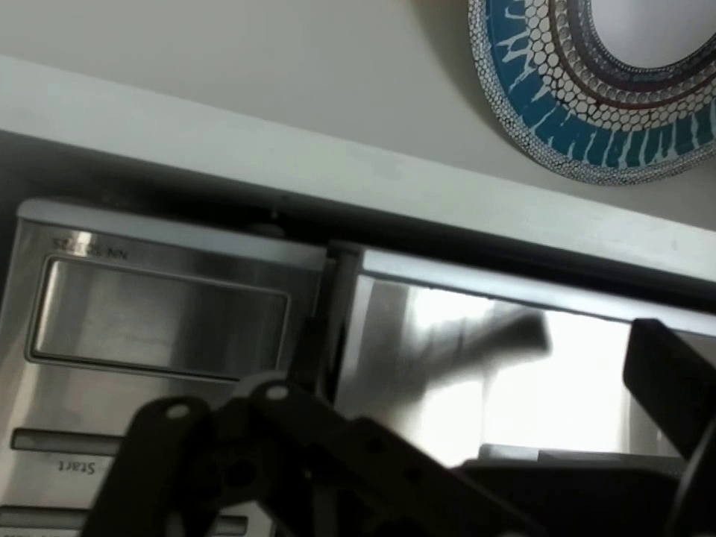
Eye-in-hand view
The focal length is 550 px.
The estimated depth of point <139, 138> from the camera is 14.5 centimetres.
The estimated depth of point <77, 269> from the camera is 15.3 centimetres.
The estimated depth of point <616, 353> from the camera is 18.0 centimetres.
The estimated depth of point <522, 373> from the camera is 17.2 centimetres.
The estimated depth of point <371, 480> from the camera is 8.3 centimetres.
The estimated depth of point <189, 287> from the camera is 16.0 centimetres.
